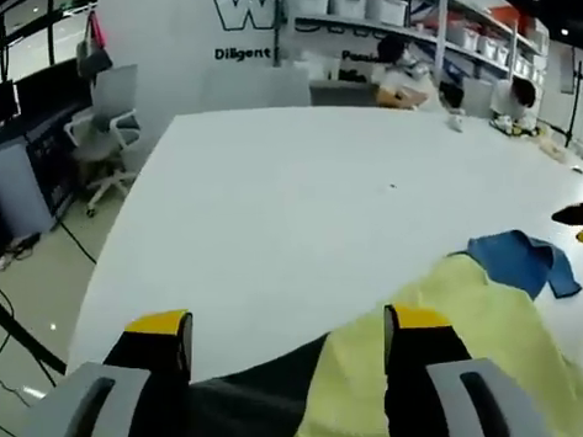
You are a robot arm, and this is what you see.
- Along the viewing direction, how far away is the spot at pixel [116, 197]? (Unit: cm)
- Approx. 168.6 cm.
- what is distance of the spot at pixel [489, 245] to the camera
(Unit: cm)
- Approx. 32.1 cm.
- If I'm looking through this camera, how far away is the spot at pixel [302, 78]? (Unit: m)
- Approx. 0.962 m.
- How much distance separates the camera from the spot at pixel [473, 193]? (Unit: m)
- Approx. 0.453 m.
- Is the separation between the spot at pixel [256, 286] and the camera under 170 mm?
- Nope.
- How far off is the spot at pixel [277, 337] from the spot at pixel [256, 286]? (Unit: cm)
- Approx. 6.8 cm.
